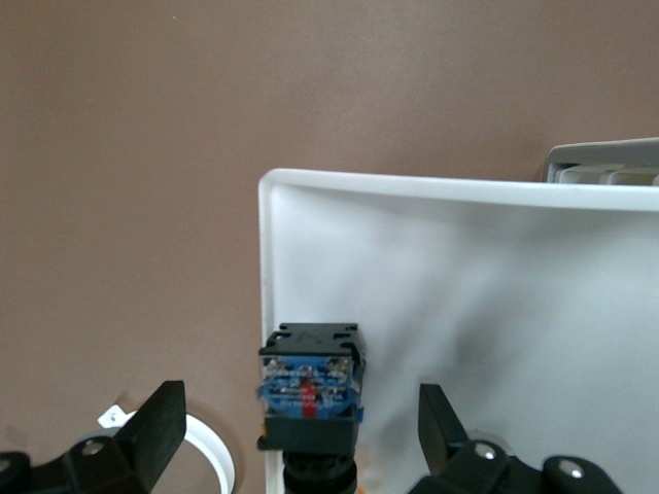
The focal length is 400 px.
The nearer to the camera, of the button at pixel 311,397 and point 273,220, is the button at pixel 311,397.
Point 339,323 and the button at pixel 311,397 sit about 4.1 centimeters from each other.
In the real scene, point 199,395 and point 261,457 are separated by 9.8 centimeters, point to point.
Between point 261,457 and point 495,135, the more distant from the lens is point 261,457.
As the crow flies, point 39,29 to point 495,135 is 41.5 centimeters.
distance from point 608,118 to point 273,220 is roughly 29.9 centimeters
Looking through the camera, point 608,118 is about 31.5 centimeters away.
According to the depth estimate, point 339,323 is 17.8 centimeters from the camera.
